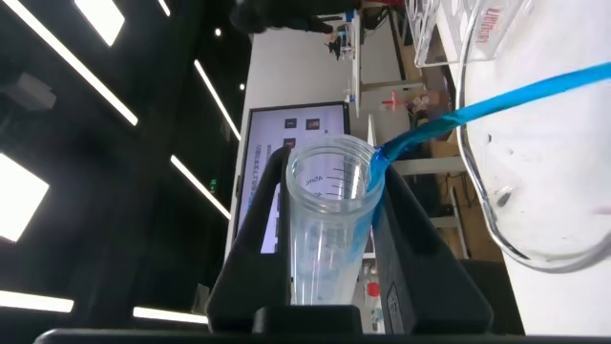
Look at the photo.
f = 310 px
the spot at pixel [88, 157] camera depth: 3.52 m
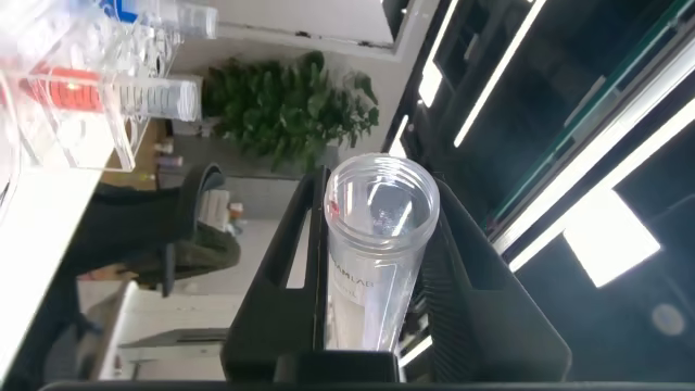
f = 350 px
the spot at pixel [415, 127] camera depth: 4.01 m
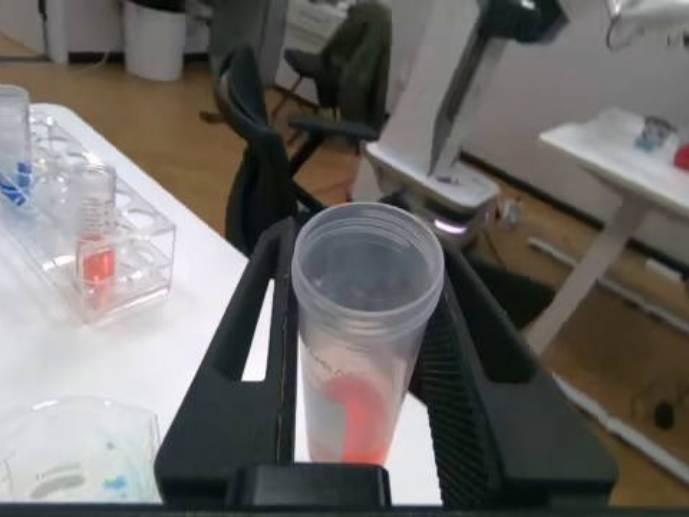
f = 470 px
the spot at pixel [447, 75] camera depth: 1.79 m
